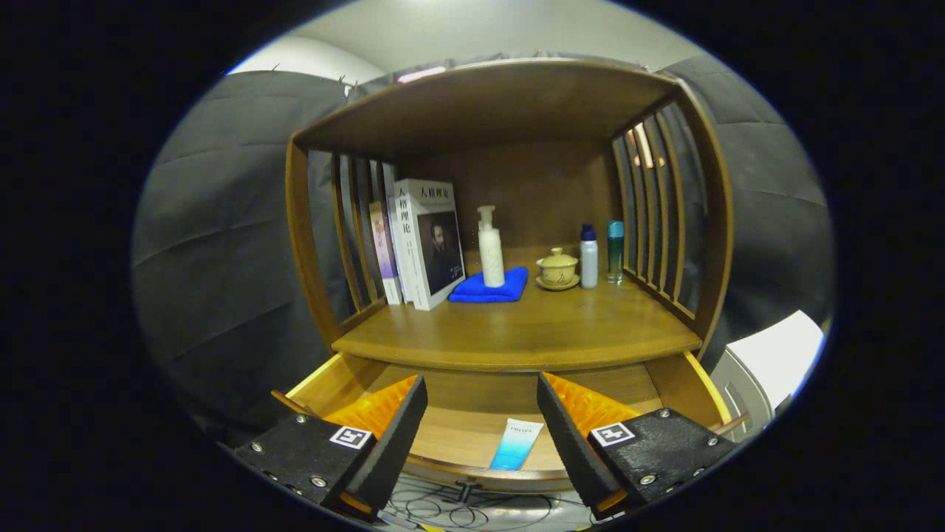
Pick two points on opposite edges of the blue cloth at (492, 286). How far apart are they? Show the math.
Physical size ≈ 15.0 cm
Opposite edges: (452, 292), (526, 282)
Size in pixels = sqrt((526 - 452)^2 + (292 - 282)^2) = 75 px
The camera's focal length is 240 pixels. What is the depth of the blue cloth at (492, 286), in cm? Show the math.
Depth = focal length * physical size / size in pixels = 240 * 15.0 / 75 = 48.0 cm
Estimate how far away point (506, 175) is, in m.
0.53
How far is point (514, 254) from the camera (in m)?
0.59
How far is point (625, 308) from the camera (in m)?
0.33
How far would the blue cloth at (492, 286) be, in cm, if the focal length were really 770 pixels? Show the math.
Depth = focal length * physical size / size in pixels = 770 * 15.0 / 75 = 154.0 cm
